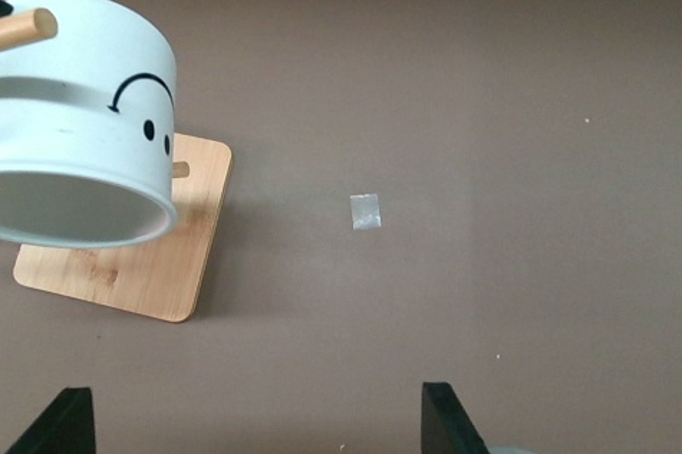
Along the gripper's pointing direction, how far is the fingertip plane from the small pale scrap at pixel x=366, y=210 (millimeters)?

325 mm

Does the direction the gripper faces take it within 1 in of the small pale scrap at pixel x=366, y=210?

no

